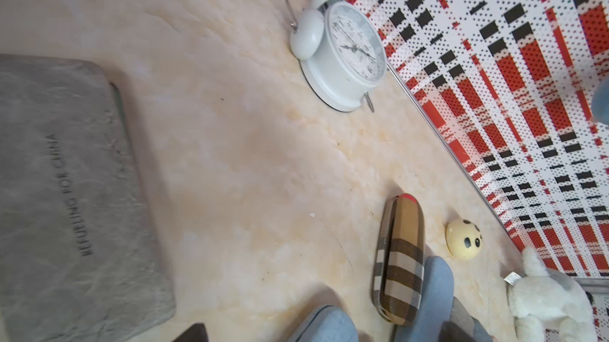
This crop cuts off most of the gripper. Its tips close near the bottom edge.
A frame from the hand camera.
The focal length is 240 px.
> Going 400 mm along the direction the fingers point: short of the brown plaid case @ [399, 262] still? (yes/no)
no
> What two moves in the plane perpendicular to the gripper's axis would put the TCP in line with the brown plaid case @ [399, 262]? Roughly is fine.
right: 9 cm, down: 10 cm
